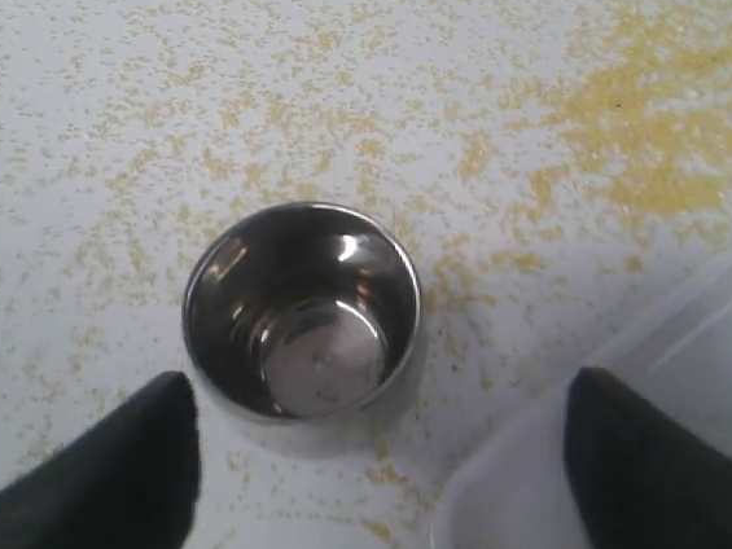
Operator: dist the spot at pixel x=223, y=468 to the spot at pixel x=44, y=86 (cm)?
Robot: 20.5
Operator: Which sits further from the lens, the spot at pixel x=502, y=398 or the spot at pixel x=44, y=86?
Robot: spot at pixel x=44, y=86
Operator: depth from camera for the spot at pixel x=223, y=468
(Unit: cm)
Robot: 23.8
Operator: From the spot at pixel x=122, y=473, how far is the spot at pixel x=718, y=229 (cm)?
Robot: 26.4
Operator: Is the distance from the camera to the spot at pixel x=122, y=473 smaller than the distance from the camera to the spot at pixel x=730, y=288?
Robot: yes
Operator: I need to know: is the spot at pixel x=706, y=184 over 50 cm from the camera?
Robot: no
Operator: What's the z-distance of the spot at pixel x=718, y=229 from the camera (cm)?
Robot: 27.2
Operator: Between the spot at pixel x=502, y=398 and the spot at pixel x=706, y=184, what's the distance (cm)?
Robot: 13.6
